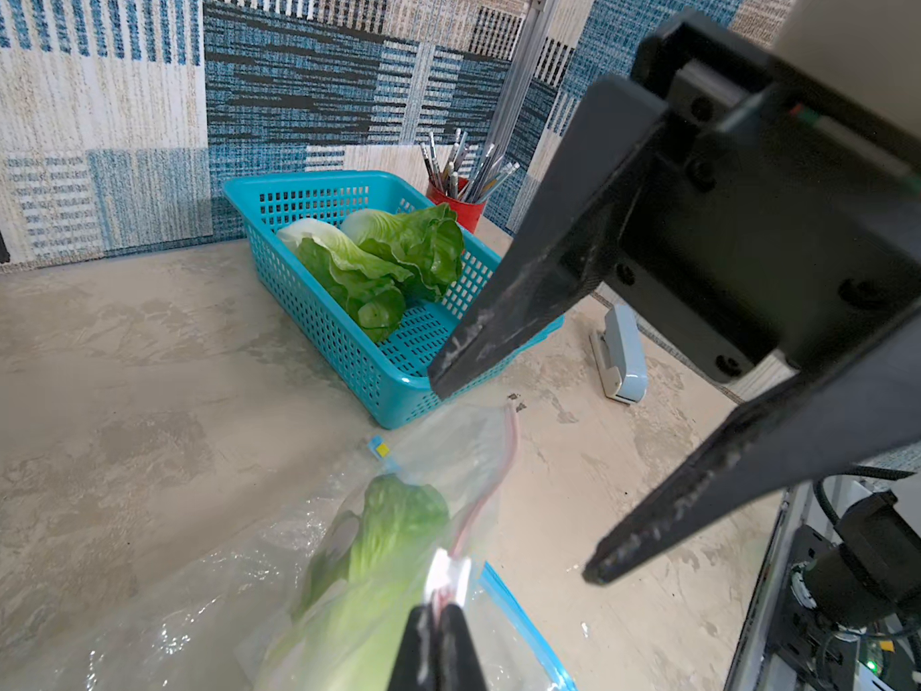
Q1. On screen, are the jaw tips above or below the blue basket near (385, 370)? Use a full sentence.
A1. In the image, the jaw tips are below the blue basket near (385, 370).

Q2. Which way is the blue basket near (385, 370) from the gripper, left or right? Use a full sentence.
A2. The blue basket is positioned to the gripper's left.

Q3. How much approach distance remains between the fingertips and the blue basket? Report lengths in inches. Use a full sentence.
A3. The remaining forward travel before the fingers are even with the blue basket is 11.0 inches.

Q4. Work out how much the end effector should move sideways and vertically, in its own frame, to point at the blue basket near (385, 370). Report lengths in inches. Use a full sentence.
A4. To line the gripper up with the blue basket near (385, 370) in its own frame, it should move 1.8 inches left and 3.4 inches down.

